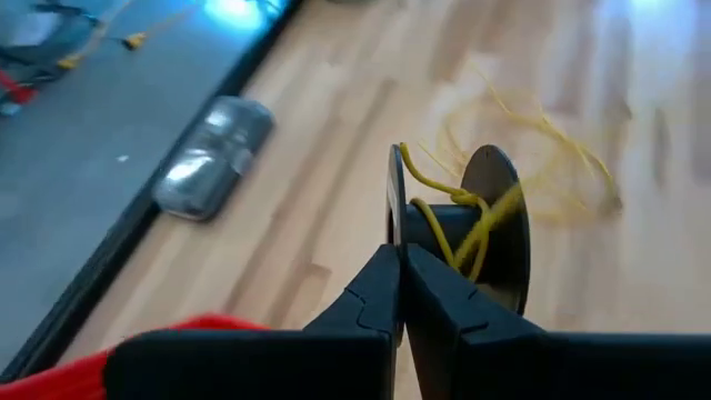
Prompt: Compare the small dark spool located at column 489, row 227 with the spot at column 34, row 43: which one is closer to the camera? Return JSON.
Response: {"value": "small dark spool located at column 489, row 227"}

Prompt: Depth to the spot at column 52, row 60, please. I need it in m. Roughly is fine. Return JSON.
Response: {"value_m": 2.51}

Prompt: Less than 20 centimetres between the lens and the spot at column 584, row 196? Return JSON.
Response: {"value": false}

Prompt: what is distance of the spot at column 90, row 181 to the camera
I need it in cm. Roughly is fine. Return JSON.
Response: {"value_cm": 180}

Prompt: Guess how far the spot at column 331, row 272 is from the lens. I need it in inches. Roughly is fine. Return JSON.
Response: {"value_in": 13}

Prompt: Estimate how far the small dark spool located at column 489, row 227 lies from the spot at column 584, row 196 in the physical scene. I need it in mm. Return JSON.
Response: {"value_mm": 246}

